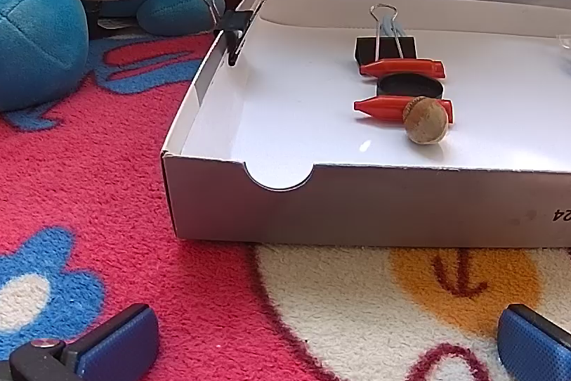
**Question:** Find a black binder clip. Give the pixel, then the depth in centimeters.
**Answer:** x=385, y=46, 28.5cm

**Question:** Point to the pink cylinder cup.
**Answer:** I don't see any pink cylinder cup in this image.

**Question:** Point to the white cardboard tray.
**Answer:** x=475, y=217

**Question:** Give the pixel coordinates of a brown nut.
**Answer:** x=426, y=120

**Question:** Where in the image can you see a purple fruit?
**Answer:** I don't see a purple fruit.

